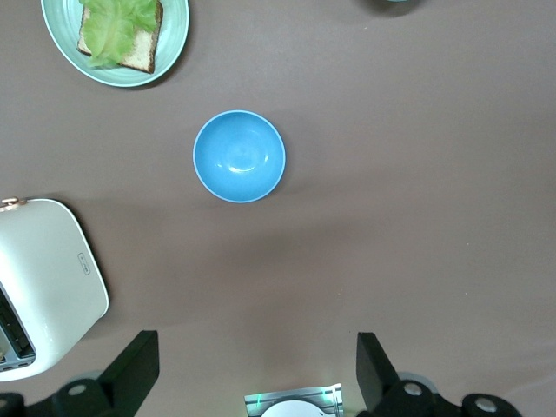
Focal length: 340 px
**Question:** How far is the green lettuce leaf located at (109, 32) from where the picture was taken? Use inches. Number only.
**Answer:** 18.0

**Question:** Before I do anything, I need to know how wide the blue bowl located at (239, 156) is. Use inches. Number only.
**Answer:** 5.3

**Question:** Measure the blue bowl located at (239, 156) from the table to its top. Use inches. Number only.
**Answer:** 1.7

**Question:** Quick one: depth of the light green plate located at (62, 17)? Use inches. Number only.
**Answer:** 18.5

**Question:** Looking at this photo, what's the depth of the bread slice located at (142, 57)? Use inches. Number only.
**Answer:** 18.8

